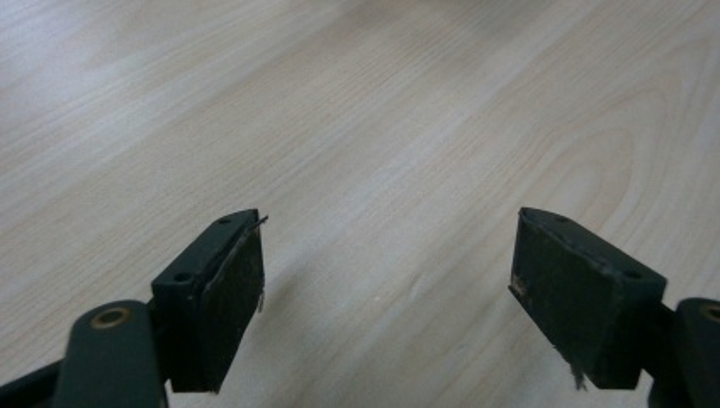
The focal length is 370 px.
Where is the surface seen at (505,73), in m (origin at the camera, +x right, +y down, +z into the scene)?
(0.063, -0.056, 0.159)

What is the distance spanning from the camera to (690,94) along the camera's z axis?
0.505 ft

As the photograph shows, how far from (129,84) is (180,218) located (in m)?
0.072

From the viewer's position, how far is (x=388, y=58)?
162 millimetres

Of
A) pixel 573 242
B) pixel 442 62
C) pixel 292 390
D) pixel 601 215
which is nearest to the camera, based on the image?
pixel 573 242

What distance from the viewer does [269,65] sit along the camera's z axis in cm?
16.0

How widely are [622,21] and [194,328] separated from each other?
0.219 m

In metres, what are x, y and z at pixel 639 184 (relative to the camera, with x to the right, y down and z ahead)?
(0.102, -0.007, 0.134)

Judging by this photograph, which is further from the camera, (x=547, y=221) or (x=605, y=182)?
(x=605, y=182)

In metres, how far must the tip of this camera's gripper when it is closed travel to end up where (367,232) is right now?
0.014

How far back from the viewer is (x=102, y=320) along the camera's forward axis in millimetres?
60

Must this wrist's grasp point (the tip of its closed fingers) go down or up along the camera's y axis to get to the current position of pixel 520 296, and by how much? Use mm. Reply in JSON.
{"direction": "down", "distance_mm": 19}

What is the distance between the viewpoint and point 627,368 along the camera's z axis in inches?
2.61

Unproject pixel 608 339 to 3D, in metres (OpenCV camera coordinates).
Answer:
(0.044, 0.024, 0.065)

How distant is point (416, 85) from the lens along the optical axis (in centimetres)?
15.5

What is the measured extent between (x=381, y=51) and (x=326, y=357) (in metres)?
0.128

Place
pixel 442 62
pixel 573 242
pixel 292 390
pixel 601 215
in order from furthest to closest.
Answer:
pixel 442 62 > pixel 601 215 > pixel 292 390 > pixel 573 242

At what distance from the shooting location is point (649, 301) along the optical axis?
6.2cm

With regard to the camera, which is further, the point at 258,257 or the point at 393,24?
the point at 393,24

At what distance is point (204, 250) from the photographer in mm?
73

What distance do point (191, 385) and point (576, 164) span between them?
0.464 feet

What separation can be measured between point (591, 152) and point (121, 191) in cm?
17.5

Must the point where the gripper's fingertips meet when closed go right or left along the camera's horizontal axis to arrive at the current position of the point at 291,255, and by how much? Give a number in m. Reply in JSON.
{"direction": "left", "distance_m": 0.032}

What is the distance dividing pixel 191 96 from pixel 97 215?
59 mm

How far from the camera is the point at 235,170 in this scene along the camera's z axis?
0.135 meters

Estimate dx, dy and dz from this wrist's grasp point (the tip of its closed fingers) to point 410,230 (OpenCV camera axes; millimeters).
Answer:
(7, 1, 12)

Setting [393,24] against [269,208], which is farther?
[393,24]
